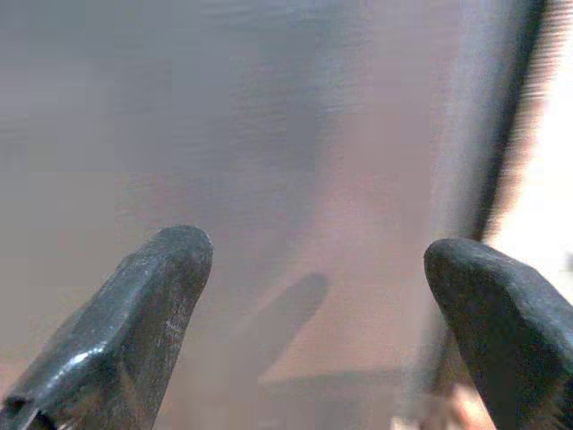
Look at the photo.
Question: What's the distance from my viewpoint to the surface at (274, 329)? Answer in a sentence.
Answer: I'd estimate 18.7 cm.

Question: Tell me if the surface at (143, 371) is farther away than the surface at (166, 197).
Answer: No.

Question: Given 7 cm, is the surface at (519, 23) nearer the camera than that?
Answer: No.

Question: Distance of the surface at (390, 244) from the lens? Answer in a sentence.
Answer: The camera is 16.1 cm from the surface at (390, 244).

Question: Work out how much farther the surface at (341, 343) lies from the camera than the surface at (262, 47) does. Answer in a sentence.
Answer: That's about 7.0 cm.

